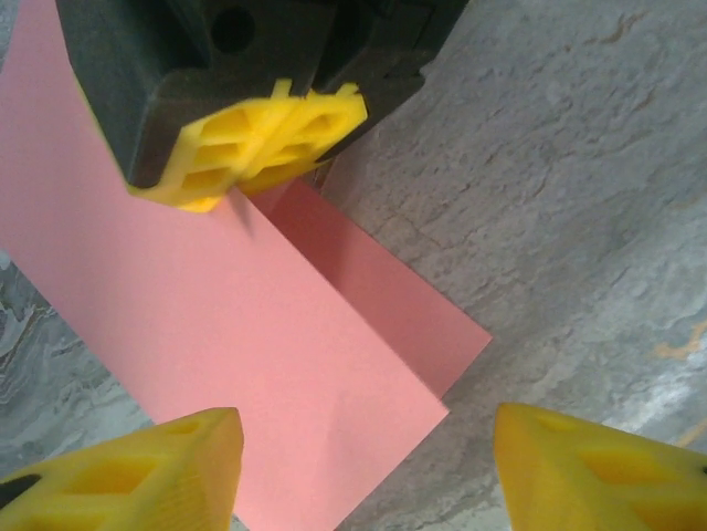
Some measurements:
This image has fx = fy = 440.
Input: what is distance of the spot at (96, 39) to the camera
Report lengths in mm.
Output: Approx. 68 mm.
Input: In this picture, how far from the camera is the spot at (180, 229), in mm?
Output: Approx. 121 mm.
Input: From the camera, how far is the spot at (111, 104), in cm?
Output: Approx. 7.3 cm.
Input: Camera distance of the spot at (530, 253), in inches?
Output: Approx. 4.9 in.
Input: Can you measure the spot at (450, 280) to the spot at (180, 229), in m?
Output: Approx. 0.080 m.
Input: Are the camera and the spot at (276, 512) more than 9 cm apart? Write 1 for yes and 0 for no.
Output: 1
